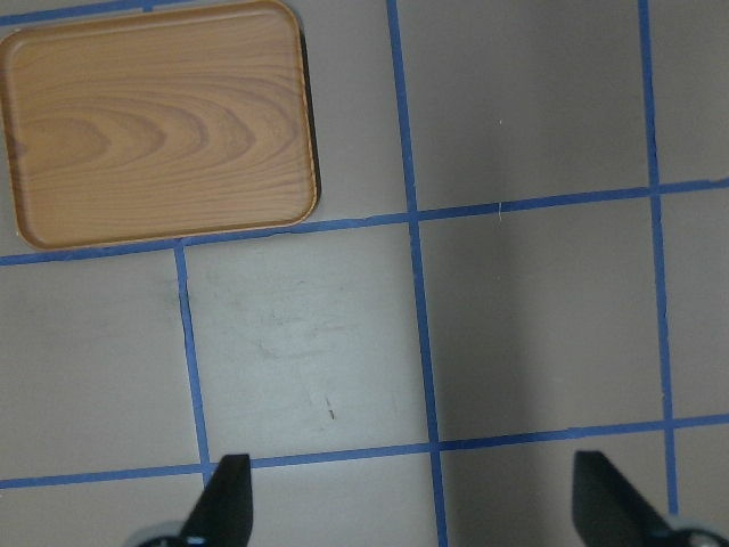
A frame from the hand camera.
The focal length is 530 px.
- From where this photo was taken, how far away is the spot at pixel (636, 506)?
A. 5 inches
B. 8 inches
- A.
- Estimate, in the real 3D scene, the distance from the spot at pixel (42, 152) to the spot at pixel (628, 55).
A. 23 inches
B. 12 inches
- A.
- I need to know: is the spot at pixel (74, 30) over 30 inches from the camera?
A. Yes
B. No
- B.
- Please report the distance between the lens and the spot at pixel (465, 113).
A. 21 inches
B. 33 inches
- A.
- Give the depth of the spot at pixel (628, 55) relative to the camera.
A. 20 inches
B. 13 inches
C. 6 inches
D. 9 inches
- A.
